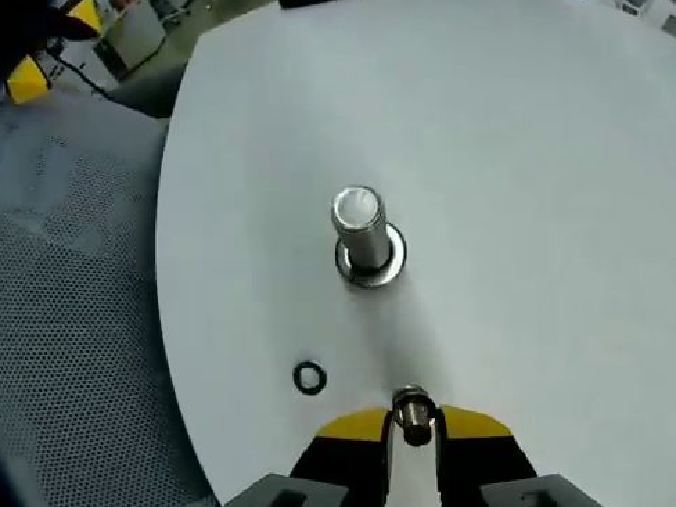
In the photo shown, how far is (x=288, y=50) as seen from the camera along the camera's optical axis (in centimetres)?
25.3

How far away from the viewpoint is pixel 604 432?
10.0 cm

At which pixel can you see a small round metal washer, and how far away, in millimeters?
(412, 412), 101 millimeters

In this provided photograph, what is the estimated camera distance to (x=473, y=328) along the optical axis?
5.61 inches

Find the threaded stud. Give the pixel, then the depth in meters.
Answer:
(359, 222), 0.100 meters

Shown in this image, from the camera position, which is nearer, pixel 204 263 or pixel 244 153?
pixel 204 263

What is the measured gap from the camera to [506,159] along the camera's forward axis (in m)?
0.17

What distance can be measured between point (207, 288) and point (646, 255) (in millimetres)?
319

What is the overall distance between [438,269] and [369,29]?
10.46 inches

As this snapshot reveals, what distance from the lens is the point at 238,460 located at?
0.477ft

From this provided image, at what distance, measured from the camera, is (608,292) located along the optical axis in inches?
5.02

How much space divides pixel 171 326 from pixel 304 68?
0.24m

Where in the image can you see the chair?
(61, 308)

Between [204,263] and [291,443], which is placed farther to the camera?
[204,263]

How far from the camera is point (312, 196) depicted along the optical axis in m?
0.19

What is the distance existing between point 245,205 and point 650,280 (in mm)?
300

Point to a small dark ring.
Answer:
(309,377)

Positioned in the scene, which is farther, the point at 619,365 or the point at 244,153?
the point at 244,153

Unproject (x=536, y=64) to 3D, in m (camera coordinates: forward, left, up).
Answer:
(0.197, -0.181, 0.199)

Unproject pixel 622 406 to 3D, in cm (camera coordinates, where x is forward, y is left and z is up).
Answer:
(10.1, -18.0, -9.8)

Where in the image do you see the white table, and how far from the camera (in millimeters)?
(560, 197), 154 millimeters

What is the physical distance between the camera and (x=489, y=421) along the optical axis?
7.9 centimetres
